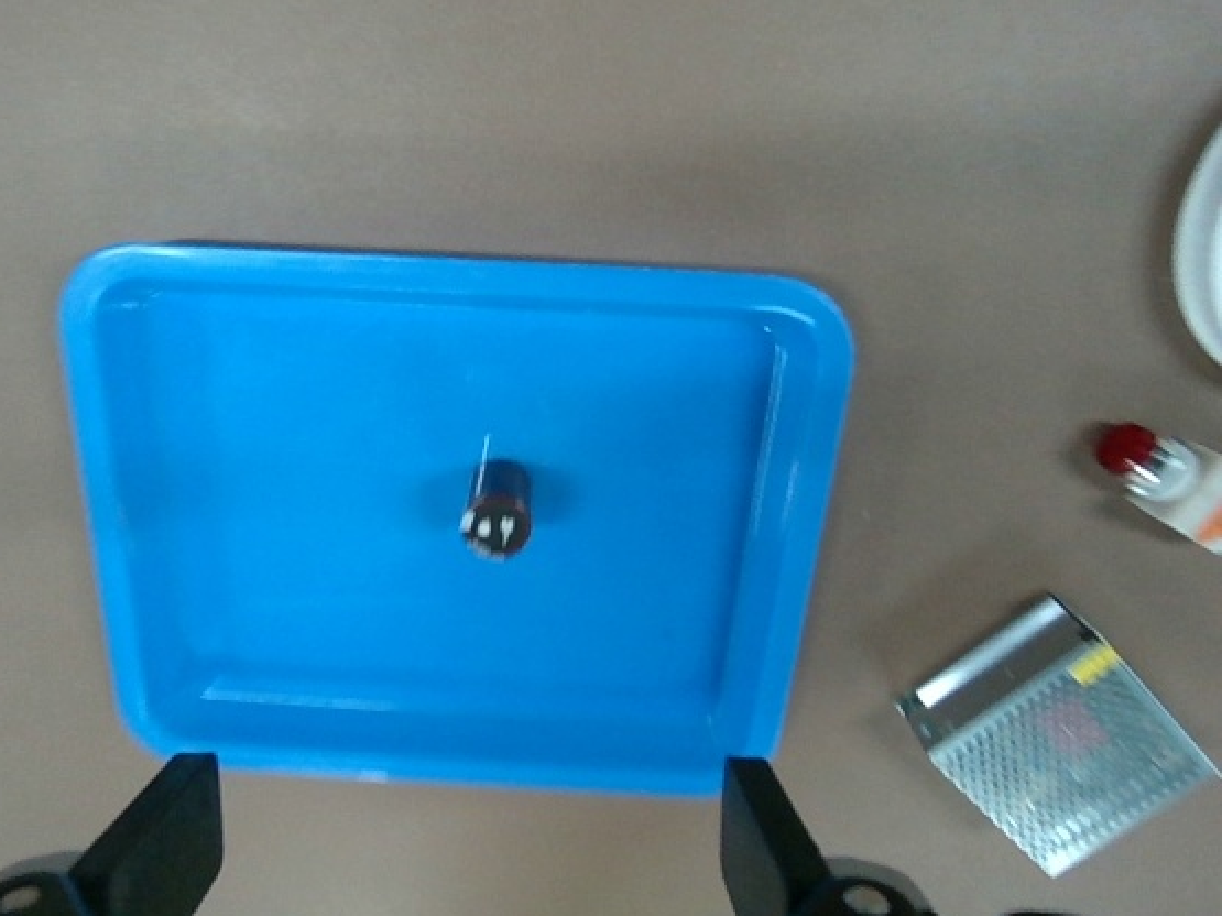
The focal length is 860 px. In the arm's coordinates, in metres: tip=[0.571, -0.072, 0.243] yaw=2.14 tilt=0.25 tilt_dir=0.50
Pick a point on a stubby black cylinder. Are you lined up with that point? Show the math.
Stubby black cylinder: at (500, 511)
Where the gripper would land: (510, 434)
Error right in the image ~ -0.003 m
Error up in the image ~ -0.021 m
Image right, in the arm's axes = (cos(yaw), sin(yaw)) = (cos(2.14), sin(2.14)) = (-0.539, 0.842)
Image up, in the arm's axes = (-sin(yaw), cos(yaw)) = (-0.842, -0.539)
Move = error right * image right + error up * image up = -0.003 * (-0.539, 0.842) + (-0.021) * (-0.842, -0.539) = (0.019, 0.009) m
Goal = tip + move = (0.571, -0.072) + (0.019, 0.009) = (0.590, -0.063) m
Length of the move = sqrt(0.019**2 + 0.009**2) = 0.021 m
Lined up (within 0.02 m)? 0.021 >= 0.02, so no
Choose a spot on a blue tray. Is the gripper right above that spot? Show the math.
Blue tray: at (802, 516)
Where the gripper would land: (510, 434)
Error right in the image ~ 0.132 m
Error up in the image ~ -0.032 m
Image right, in the arm's axes = (cos(yaw), sin(yaw)) = (cos(2.14), sin(2.14)) = (-0.539, 0.842)
Image up, in the arm's axes = (-sin(yaw), cos(yaw)) = (-0.842, -0.539)
Move = error right * image right + error up * image up = 0.132 * (-0.539, 0.842) + (-0.032) * (-0.842, -0.539) = (-0.044, 0.128) m
Goal = tip + move = (0.571, -0.072) + (-0.044, 0.128) = (0.527, 0.056) m
Length of the move = sqrt((-0.044)**2 + 0.128**2) = 0.135 m
Lined up (within 0.02 m)? 0.135 >= 0.02, so no
